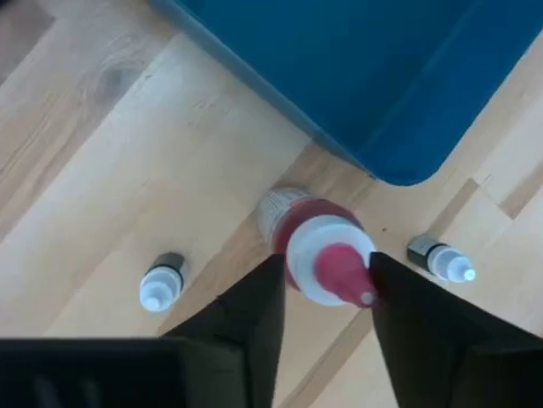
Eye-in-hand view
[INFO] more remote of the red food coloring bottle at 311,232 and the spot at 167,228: The spot at 167,228.
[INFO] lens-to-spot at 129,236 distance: 20 cm.
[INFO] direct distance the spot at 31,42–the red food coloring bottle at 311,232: 17 cm.
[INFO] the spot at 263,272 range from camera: 9 cm.
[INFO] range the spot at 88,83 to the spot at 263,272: 15 cm.
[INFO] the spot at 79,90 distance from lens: 19 cm.
